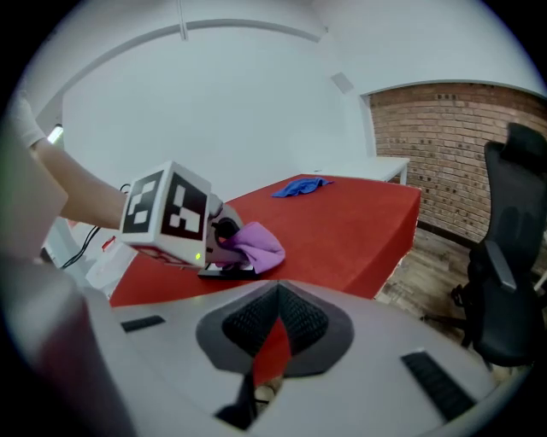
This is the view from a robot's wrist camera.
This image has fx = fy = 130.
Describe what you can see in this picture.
A hand-held device with black-and-white square markers is beside a purple cloth at a red-covered table, with a blue cloth further back, a black office chair on the right and a brick wall behind.
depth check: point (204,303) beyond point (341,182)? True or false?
false
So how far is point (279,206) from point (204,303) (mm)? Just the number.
477
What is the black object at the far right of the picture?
It is an office chair.
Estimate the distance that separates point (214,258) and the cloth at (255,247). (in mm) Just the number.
80
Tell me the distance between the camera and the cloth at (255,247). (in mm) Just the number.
229
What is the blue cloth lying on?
The red-covered table
